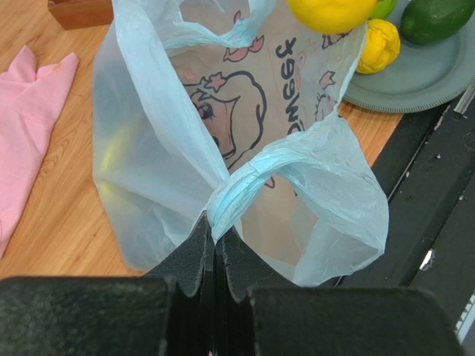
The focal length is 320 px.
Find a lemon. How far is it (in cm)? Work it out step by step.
Pixel: (330, 16)
Opposite edges: (296, 17), (369, 17)
Apparent size = 369 - 296 = 73 px
True size: about 5.7 cm
Distance = focal length * true size / apparent size = 320 * 5.7 / 73 = 25.0 cm
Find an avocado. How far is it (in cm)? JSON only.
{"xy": [433, 18], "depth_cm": 37.6}
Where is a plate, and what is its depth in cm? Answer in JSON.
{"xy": [431, 73], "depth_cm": 41.0}
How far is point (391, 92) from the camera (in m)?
0.411
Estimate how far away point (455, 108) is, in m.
0.402
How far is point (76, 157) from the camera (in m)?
0.470
